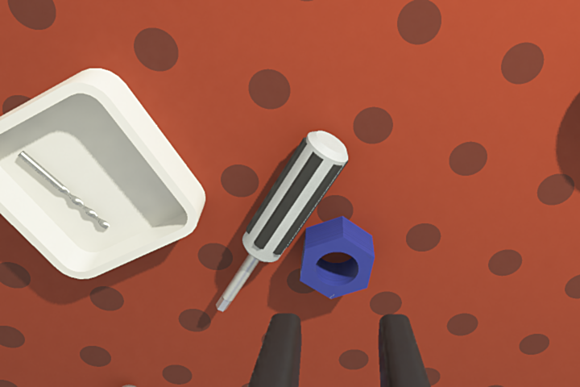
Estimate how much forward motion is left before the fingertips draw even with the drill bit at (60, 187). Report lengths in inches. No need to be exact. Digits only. 6
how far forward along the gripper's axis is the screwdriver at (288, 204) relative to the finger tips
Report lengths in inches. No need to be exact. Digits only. 5
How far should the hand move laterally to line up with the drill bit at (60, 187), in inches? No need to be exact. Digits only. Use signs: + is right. -6
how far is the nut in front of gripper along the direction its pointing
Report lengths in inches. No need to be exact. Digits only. 6
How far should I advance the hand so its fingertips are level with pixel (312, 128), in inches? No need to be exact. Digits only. 6
